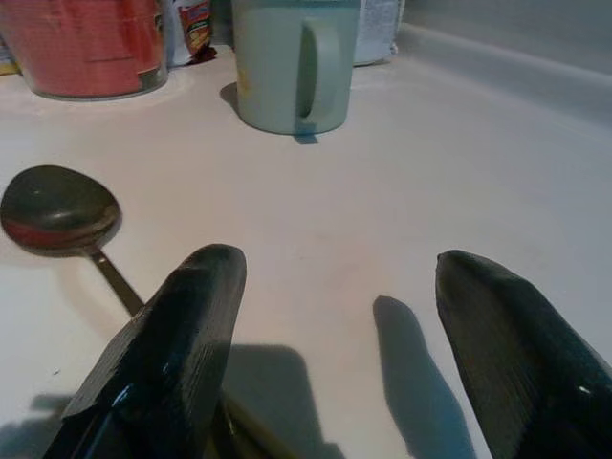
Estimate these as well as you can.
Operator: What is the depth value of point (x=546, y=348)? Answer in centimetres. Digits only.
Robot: 6.2
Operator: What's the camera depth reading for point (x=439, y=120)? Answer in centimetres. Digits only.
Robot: 29.1
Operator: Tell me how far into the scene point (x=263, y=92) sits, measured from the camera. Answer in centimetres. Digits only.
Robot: 24.2
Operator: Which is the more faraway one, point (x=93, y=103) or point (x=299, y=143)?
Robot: point (x=93, y=103)
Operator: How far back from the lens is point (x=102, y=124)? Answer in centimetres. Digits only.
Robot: 25.6
